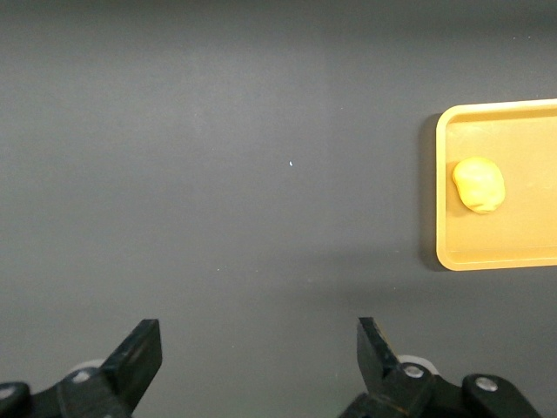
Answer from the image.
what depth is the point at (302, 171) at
56 cm
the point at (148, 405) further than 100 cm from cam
No
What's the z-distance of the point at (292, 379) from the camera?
62 cm
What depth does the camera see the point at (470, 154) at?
55 cm
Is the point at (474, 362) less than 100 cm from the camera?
Yes
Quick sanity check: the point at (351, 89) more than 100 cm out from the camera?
No
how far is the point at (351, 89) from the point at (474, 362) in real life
53 cm
